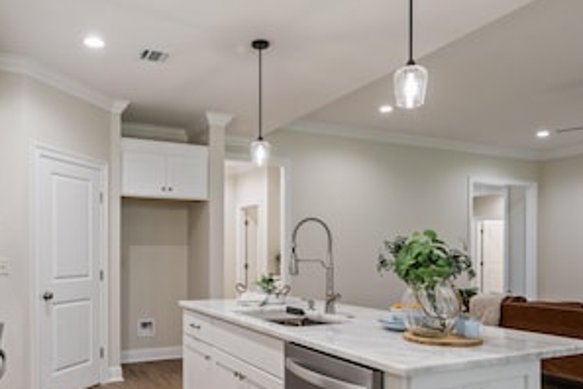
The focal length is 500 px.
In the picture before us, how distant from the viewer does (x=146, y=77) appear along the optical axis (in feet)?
14.1

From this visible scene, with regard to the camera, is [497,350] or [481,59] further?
[481,59]

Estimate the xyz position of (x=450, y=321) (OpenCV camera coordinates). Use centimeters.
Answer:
(63, 52, 203)

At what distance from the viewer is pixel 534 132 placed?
7359 mm

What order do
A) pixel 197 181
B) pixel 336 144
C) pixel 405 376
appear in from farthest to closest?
1. pixel 336 144
2. pixel 197 181
3. pixel 405 376

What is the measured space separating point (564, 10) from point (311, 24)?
1726 millimetres

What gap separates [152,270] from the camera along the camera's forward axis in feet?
18.5

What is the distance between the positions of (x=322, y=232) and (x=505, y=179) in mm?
3642

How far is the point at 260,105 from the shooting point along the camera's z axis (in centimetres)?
469

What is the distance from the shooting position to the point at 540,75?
5.07 m

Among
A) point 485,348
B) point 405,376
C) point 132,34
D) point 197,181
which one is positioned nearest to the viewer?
point 405,376

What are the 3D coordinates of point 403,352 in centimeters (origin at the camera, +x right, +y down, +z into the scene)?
(39, 57, 176)

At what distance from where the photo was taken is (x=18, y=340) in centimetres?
357

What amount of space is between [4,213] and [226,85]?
2.12 m

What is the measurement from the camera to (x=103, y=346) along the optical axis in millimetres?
4503

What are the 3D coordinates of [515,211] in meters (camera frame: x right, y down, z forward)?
(3.77, 0.36, 9.02)

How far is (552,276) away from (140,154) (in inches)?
273

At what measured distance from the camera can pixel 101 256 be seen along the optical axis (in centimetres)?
453

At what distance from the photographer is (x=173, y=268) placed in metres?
5.74

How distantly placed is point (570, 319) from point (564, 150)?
4917 millimetres

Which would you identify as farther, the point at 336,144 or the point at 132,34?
the point at 336,144

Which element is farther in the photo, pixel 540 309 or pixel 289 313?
pixel 540 309

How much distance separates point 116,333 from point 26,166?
6.06 feet
